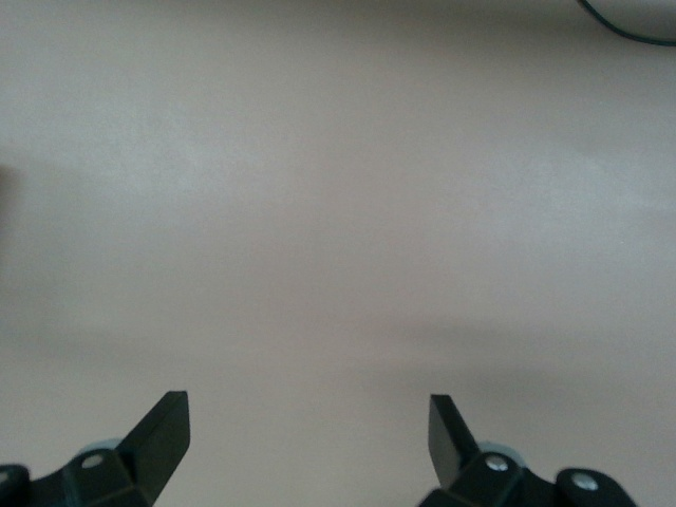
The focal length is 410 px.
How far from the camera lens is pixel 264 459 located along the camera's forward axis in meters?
0.560

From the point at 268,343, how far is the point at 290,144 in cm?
26.5

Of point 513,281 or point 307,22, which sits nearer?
point 307,22

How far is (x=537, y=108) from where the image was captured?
53.9 cm

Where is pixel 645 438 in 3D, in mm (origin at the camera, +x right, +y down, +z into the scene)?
(436, 263, 579)

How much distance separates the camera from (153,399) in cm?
54.7

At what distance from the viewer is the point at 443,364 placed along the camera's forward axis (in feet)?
1.837

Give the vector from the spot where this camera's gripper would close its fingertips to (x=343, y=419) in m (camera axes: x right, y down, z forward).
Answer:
(0.015, 0.167, 0.396)

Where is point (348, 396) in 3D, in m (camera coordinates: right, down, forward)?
(0.010, 0.193, 0.558)

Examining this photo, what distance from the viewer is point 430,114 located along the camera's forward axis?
0.534m

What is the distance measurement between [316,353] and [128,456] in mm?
446

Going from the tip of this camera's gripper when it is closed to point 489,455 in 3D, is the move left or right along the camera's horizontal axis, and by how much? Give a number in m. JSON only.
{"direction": "right", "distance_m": 0.050}

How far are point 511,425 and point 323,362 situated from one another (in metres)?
0.280

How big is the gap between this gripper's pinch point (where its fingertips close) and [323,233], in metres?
0.387

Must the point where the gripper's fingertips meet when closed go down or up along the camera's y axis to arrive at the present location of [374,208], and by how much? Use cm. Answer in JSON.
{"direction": "up", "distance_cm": 12.1}

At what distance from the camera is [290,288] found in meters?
0.544

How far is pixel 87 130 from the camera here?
1.700 feet

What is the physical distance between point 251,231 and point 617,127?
50.9 centimetres

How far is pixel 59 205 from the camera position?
1.719 ft

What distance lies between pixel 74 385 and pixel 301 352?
12.08 inches

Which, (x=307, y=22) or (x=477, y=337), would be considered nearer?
(x=307, y=22)

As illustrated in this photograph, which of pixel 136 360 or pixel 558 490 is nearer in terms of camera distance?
pixel 558 490

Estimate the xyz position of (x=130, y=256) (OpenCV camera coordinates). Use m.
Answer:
(-0.275, 0.001, 0.532)

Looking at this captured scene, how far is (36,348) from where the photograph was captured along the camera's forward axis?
536 mm

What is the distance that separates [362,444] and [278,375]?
152 millimetres

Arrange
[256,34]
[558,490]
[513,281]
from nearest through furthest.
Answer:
[558,490], [256,34], [513,281]

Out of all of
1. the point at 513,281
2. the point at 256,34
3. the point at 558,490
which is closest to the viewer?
the point at 558,490
